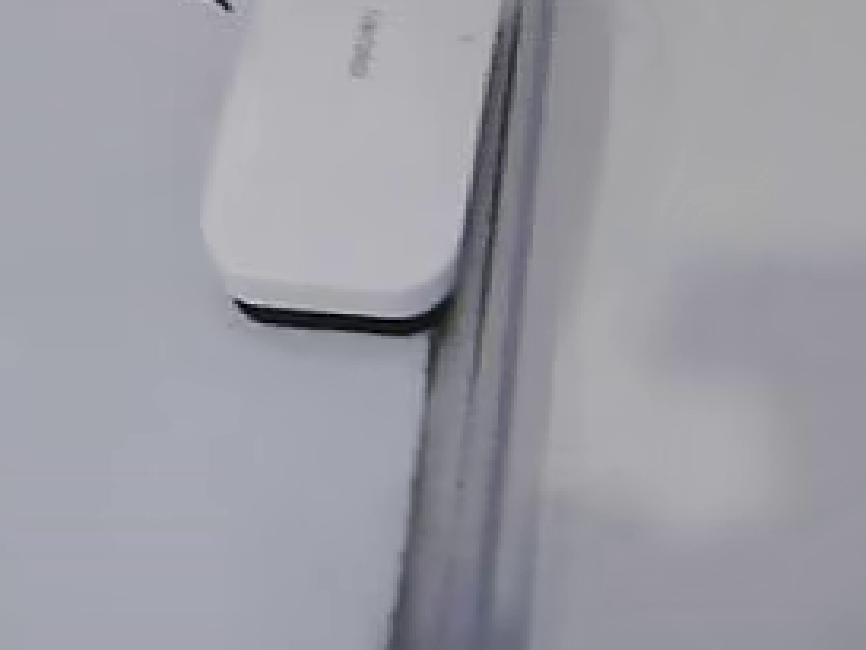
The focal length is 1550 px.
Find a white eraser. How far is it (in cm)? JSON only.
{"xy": [350, 125], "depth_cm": 36.7}
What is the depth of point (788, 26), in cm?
43.0
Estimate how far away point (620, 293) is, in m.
0.39
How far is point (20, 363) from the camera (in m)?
0.38
